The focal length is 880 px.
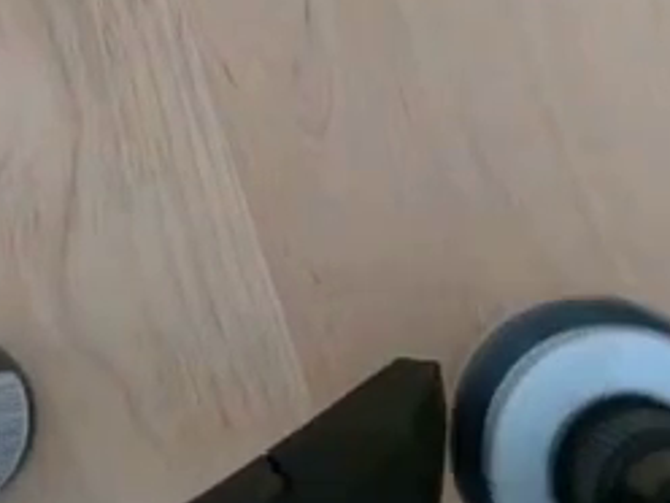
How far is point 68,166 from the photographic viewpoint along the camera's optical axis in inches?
7.09

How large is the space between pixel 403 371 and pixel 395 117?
0.09 metres

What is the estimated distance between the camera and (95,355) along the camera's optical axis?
0.18 meters

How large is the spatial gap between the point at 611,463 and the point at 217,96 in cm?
12.4

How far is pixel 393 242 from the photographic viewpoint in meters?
0.17

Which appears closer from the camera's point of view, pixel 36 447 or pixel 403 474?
pixel 403 474

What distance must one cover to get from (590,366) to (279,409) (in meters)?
0.10

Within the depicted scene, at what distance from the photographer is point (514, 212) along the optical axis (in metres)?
0.17

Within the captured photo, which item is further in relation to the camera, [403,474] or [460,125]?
[460,125]

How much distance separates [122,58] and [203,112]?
0.02m

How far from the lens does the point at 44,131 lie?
0.18 meters

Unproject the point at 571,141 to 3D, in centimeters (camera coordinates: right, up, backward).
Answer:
(4.6, 2.1, -16.6)

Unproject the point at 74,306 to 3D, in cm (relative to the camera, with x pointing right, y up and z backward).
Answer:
(-4.7, -1.0, -17.8)

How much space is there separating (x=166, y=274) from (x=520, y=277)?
0.07m

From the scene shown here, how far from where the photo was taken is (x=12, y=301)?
180mm

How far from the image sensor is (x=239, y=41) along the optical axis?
0.581 ft

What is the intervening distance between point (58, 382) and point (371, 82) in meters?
0.08

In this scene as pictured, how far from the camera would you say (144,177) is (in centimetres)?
17.8

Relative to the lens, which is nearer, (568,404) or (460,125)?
(568,404)

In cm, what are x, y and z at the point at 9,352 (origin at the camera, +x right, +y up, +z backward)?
(-5.8, -1.9, -17.9)

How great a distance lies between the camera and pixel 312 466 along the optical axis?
7.4 centimetres
